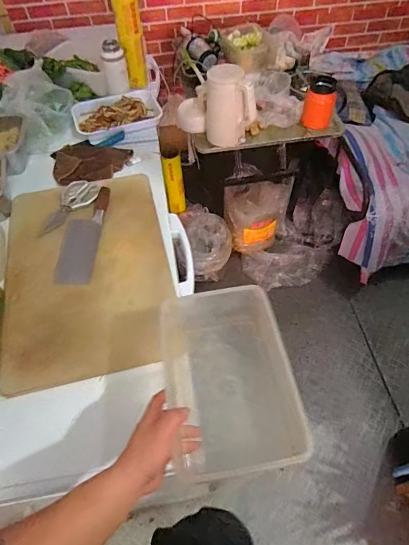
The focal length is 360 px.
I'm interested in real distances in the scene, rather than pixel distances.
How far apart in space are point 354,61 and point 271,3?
0.548 meters

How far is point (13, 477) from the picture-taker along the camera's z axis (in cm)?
65.2

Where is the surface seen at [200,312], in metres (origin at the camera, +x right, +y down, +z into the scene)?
(-0.007, 0.074, 0.659)

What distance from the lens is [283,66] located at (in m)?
1.554

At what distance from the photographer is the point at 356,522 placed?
1.265m

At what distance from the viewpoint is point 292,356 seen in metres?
1.701

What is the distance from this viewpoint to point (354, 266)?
71.85 inches

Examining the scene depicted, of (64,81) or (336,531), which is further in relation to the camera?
(64,81)

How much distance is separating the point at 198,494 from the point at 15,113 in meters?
1.478

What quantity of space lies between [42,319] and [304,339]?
1267mm

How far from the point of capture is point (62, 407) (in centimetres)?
72.3

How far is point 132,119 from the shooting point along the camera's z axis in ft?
4.240

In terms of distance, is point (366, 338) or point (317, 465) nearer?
point (317, 465)

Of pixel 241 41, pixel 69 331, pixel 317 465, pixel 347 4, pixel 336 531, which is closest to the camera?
pixel 69 331

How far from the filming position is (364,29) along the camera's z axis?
1.992 meters

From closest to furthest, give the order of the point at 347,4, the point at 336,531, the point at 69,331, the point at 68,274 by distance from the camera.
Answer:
the point at 69,331
the point at 68,274
the point at 336,531
the point at 347,4

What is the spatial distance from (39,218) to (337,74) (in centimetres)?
178.2

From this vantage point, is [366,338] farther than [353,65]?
No

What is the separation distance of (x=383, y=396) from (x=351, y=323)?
1.153 feet

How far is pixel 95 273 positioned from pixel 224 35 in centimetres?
128.2

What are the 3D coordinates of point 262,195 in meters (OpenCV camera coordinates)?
(0.275, -0.365, 1.708)

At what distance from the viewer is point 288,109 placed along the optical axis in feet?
4.735

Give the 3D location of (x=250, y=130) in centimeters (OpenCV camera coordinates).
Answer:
(18.0, -55.2, 141.0)
